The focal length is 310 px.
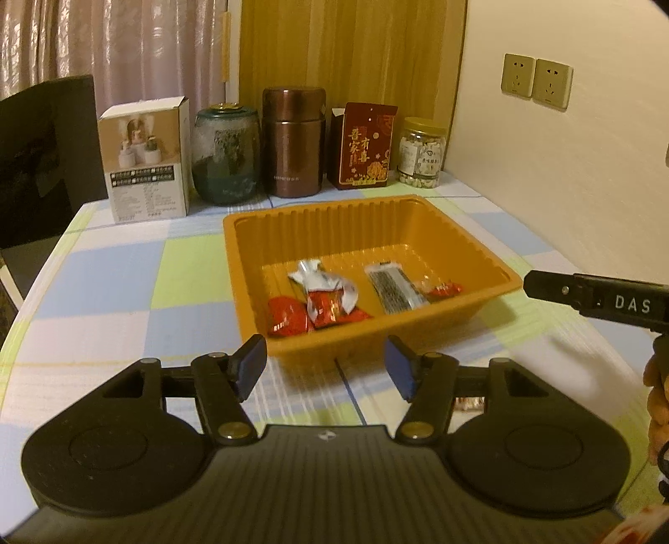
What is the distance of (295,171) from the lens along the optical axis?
0.520 m

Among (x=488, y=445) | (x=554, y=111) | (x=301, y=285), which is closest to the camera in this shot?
(x=488, y=445)

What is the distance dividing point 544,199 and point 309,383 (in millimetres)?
534

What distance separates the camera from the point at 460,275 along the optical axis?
34.7 cm

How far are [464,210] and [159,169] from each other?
0.538 m

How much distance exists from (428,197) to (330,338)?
0.466 m

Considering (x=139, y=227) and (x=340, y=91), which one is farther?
(x=340, y=91)

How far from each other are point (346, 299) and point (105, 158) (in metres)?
0.407

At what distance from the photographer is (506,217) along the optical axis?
1.811ft

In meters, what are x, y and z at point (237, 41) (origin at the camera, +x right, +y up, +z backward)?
(-0.160, 0.401, -0.443)

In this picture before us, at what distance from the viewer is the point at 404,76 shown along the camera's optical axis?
573 millimetres

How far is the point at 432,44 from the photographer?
540 mm

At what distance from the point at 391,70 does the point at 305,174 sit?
1.006ft

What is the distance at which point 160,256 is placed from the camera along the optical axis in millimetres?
376

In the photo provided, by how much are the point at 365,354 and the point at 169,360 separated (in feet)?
0.591

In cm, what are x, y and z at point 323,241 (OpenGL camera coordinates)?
(-0.3, 2.9, -39.4)

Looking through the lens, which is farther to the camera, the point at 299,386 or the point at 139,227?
the point at 139,227

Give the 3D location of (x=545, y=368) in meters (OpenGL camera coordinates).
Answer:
(0.232, -0.109, -0.256)

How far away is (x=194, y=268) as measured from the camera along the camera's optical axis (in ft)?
1.194

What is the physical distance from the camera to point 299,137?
492mm

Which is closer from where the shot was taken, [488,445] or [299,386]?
[488,445]

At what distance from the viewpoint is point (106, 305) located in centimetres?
29.1

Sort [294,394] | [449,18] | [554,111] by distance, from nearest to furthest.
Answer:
[294,394] → [554,111] → [449,18]
